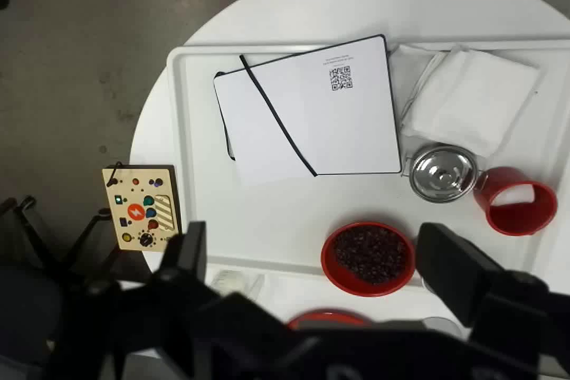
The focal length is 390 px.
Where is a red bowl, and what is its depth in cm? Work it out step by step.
Pixel: (368, 259)
Endpoints: (368, 221), (368, 296)
Size in the image = 296 - 221 = 75 px
Real size ≈ 14.6 cm
Distance = focal length × real size / size in the image = 390 × 14.6 / 75 = 75.9 cm
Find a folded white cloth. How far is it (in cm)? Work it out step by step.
Pixel: (476, 97)
Endpoints: (426, 78), (511, 125)
Size in the image = √((511 - 426)² + (125 - 78)²) = 97 px
Real size ≈ 14.9 cm
Distance = focal length × real size / size in the image = 390 × 14.9 / 97 = 59.9 cm
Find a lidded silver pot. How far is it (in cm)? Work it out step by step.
Pixel: (444, 172)
Endpoints: (439, 203), (448, 144)
Size in the image = √((448 - 439)² + (203 - 144)²) = 60 px
Real size ≈ 10.5 cm
Distance = focal length × real size / size in the image = 390 × 10.5 / 60 = 68.2 cm
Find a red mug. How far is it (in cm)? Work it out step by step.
Pixel: (514, 203)
Endpoints: (498, 232), (528, 177)
Size in the image = √((528 - 498)² + (232 - 177)²) = 63 px
Real size ≈ 9.9 cm
Distance = focal length × real size / size in the image = 390 × 9.9 / 63 = 61.3 cm
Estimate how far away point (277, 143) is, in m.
0.705
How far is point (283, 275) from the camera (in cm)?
81.6
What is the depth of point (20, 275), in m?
1.429
